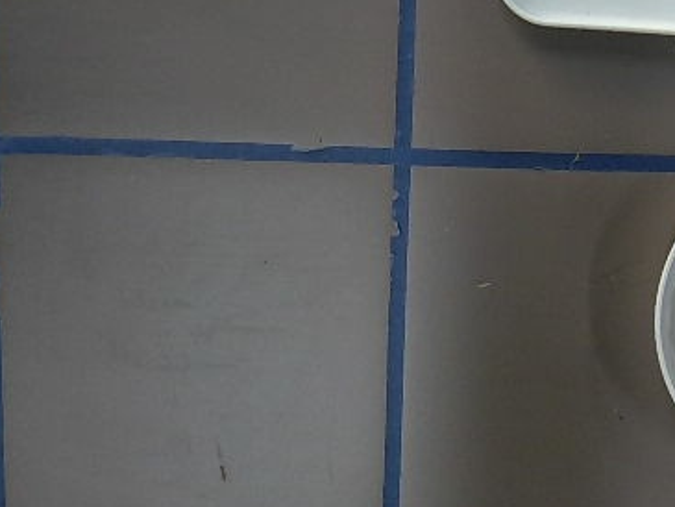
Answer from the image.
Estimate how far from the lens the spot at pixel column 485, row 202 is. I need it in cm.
Looks like 49.6 cm.
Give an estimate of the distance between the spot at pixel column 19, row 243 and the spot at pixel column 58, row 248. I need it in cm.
Estimated: 2.3 cm.
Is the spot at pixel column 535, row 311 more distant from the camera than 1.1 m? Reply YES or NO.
NO.
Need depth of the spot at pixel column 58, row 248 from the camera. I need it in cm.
About 53.0 cm.
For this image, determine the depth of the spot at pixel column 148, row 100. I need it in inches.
It's about 20.2 in away.
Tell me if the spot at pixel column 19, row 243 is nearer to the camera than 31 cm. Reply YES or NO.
NO.
